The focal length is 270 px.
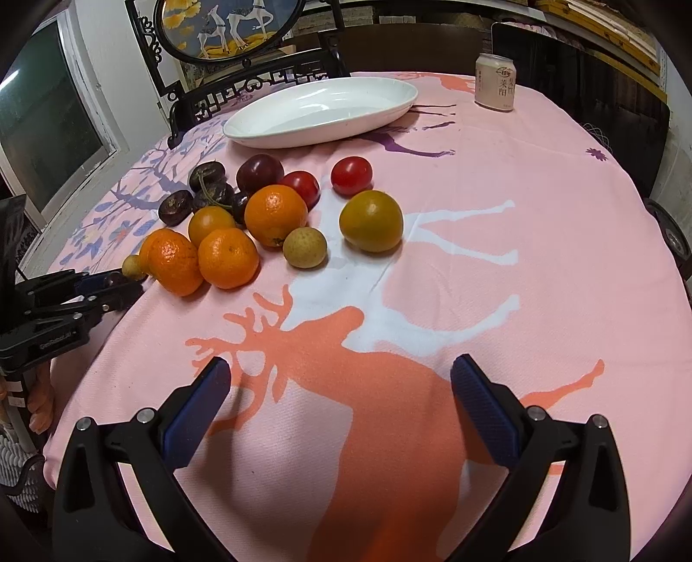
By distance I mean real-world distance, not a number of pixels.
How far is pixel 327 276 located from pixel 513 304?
0.353 ft

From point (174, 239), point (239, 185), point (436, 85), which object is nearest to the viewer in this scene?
point (174, 239)

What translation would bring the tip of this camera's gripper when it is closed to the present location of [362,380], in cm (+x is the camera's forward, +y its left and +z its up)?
(-1.3, -0.8, -0.8)

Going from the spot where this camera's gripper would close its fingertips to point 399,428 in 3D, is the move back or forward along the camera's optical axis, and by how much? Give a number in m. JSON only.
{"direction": "back", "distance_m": 0.029}

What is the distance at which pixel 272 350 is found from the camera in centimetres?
13.2

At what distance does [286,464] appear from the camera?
0.316ft

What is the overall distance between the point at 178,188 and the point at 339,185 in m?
0.22

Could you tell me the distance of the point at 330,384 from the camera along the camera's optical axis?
117 millimetres

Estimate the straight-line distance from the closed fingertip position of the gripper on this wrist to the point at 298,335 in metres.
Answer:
0.03

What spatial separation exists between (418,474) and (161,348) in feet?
0.54

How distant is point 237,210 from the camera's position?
7.14 inches

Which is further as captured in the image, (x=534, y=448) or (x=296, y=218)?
(x=296, y=218)

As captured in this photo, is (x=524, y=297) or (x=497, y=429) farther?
(x=524, y=297)

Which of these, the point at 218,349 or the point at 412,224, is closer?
the point at 218,349

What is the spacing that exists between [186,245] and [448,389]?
0.17m

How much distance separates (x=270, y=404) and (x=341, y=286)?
74 millimetres

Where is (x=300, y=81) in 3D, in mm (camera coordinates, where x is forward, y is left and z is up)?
(430, 87, 415)

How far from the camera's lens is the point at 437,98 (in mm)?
323

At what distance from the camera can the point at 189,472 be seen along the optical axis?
0.310ft

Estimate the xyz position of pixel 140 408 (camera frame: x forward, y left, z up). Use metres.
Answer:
(0.118, 0.128, -0.080)

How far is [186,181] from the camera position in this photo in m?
0.28

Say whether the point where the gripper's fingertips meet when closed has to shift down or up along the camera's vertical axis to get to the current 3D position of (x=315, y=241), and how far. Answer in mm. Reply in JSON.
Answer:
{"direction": "up", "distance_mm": 60}

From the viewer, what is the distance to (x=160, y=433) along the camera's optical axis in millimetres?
56

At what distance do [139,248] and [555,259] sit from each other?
36.1cm

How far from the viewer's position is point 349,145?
0.814ft

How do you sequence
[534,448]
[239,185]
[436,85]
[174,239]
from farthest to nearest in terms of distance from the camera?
1. [436,85]
2. [239,185]
3. [174,239]
4. [534,448]

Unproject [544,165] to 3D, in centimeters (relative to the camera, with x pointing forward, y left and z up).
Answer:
(19.0, -20.2, 11.7)
